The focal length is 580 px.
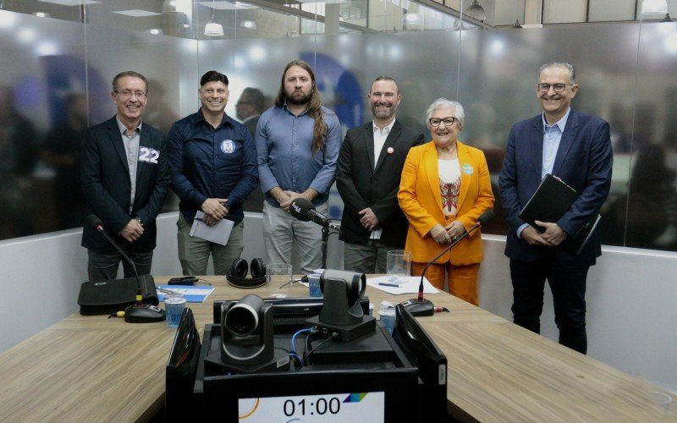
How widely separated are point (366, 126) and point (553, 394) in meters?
2.48

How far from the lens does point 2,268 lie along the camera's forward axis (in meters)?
3.18

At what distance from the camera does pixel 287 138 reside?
12.5ft

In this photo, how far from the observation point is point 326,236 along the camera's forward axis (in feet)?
7.40

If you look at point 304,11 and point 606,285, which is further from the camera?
point 304,11

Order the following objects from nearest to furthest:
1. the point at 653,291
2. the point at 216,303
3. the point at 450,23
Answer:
the point at 216,303 → the point at 653,291 → the point at 450,23

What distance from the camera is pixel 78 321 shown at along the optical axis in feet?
6.73

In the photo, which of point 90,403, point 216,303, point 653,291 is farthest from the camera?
point 653,291

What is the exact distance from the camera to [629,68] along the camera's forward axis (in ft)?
11.7

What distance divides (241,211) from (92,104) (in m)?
1.22

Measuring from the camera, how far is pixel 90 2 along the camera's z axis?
3.83 meters

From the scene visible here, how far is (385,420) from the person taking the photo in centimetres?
110

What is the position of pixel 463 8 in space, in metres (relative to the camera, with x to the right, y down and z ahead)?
(0.87, -1.42, 4.02)

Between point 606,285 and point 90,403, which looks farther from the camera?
point 606,285

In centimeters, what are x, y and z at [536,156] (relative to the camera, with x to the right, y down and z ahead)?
(105, -29, 308)

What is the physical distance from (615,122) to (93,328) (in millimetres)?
3180

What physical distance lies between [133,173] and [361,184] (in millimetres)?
1382

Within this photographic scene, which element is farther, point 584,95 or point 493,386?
point 584,95

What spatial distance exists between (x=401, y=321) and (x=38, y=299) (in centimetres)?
283

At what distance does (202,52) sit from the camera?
191 inches

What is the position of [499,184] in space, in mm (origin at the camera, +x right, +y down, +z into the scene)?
(909, -155, 3258)

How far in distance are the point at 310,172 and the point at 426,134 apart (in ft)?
3.07

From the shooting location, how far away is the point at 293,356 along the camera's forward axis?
124 centimetres
